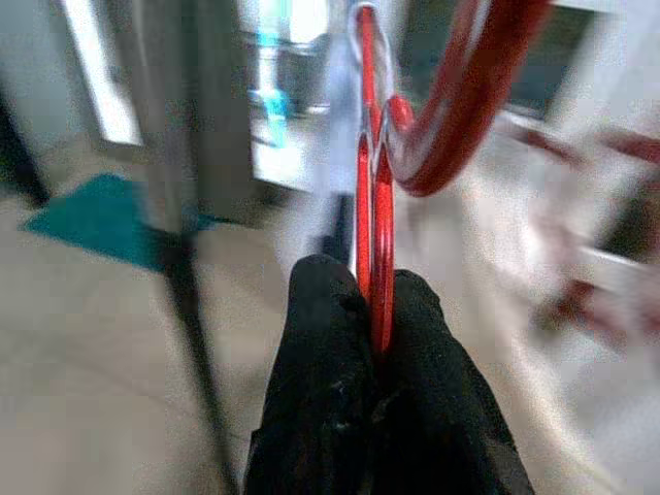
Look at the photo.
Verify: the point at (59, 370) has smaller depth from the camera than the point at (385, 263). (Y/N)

N

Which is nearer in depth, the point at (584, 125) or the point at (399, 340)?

the point at (399, 340)

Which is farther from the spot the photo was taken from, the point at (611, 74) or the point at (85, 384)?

the point at (85, 384)

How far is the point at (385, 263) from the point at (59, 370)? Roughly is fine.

104 cm

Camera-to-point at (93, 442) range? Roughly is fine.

80 cm

